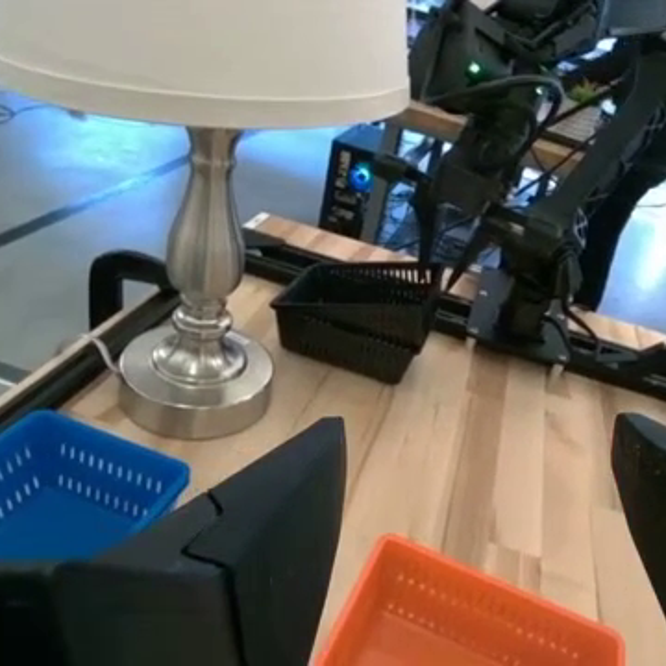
Distance of the orange basket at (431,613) from the gripper fingertips (cm)? Return JSON.
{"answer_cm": 31.0}

